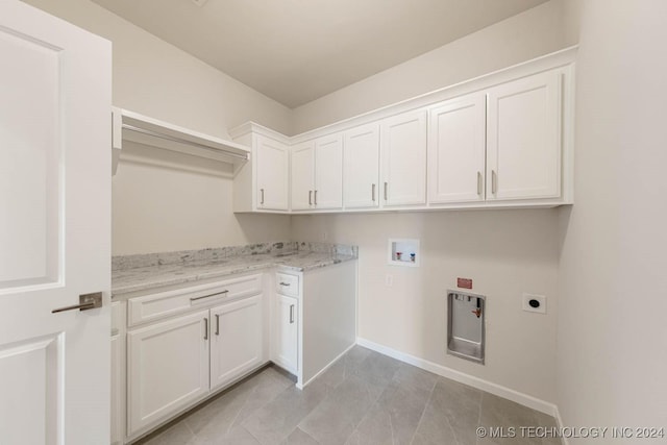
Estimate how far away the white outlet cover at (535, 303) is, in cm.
161.5
